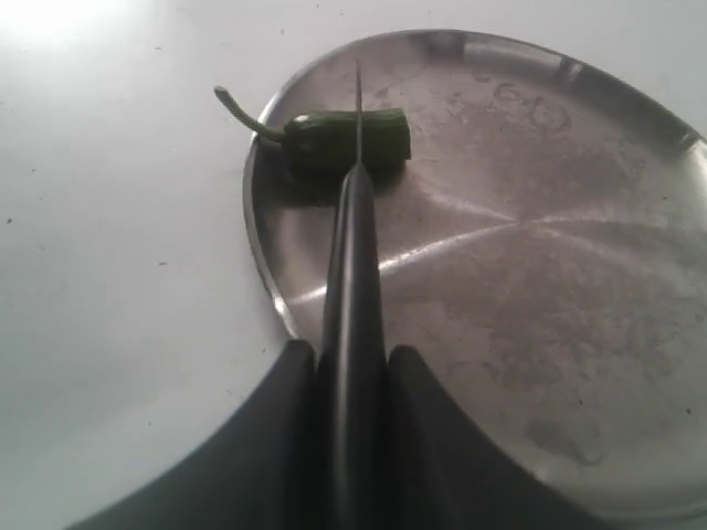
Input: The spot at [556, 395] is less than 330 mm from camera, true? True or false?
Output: true
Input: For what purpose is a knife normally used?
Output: Cutting or slicing food.
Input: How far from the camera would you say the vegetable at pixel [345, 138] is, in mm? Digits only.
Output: 232
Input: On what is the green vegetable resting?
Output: The green vegetable is resting on a round metal plate.
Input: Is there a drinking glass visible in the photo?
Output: No, there is no drinking glass visible in the photo.
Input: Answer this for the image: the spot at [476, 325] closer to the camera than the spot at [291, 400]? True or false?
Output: false
